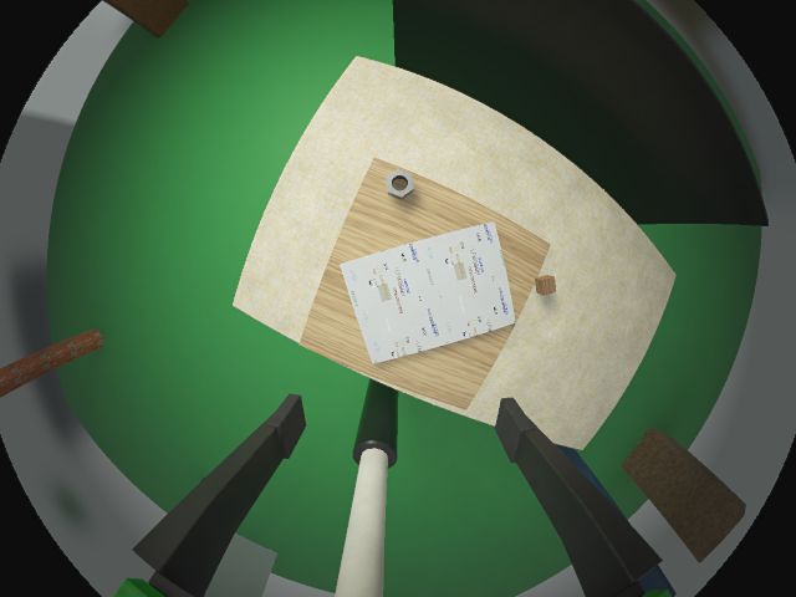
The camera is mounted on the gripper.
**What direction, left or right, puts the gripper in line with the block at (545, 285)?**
right

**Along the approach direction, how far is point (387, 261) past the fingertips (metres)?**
0.279m

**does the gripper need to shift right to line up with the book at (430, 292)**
yes

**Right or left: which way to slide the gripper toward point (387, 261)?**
left

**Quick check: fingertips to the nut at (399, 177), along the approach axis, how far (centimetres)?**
27.7cm

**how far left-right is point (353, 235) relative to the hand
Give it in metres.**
left 0.075m

